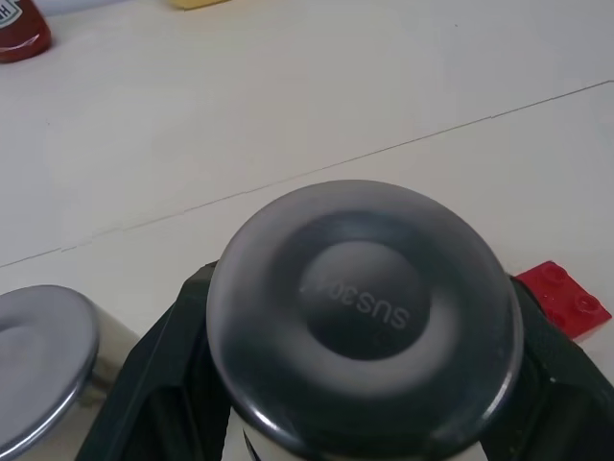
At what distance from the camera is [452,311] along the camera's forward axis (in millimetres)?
59

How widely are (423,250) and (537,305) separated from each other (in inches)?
0.92

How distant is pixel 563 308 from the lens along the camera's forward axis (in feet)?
0.50

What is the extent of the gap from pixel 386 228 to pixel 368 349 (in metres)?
0.02

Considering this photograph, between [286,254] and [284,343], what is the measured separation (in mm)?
14

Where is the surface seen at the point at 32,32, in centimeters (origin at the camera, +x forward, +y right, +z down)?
(40.4, -29.9, -21.6)

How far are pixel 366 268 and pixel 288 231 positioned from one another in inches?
0.57

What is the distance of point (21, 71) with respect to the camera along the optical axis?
40.6cm

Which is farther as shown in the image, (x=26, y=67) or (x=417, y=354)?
(x=26, y=67)

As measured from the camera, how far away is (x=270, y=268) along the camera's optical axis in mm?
62

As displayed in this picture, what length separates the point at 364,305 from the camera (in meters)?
0.06

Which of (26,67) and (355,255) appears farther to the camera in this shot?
(26,67)

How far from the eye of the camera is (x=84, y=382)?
78mm

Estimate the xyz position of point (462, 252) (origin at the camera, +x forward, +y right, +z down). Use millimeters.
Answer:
(63, 26, 3)

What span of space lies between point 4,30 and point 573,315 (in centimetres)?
54.3

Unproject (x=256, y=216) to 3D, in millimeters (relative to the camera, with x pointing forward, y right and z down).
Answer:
(69, -9, -3)

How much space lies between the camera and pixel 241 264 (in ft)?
0.20

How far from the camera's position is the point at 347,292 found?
0.06m

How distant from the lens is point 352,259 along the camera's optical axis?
6.3cm

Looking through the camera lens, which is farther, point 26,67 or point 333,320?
point 26,67
